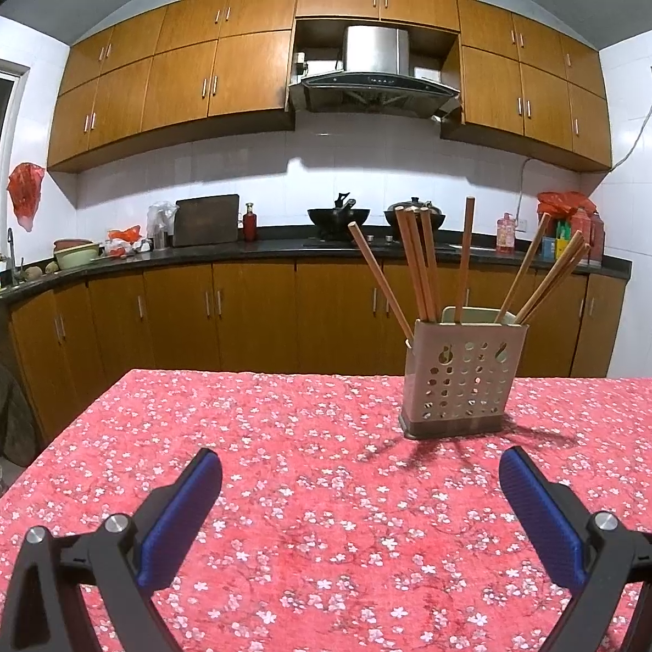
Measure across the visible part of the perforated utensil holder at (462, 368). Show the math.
Real size ~ 15.7 cm
Edge pixels: (457, 435), (470, 307)
Size in pixels = sqrt((470 - 457)**2 + (435 - 307)**2) = 129 px
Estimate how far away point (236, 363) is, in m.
1.543
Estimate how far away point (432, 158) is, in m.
1.781
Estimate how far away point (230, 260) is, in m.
1.363
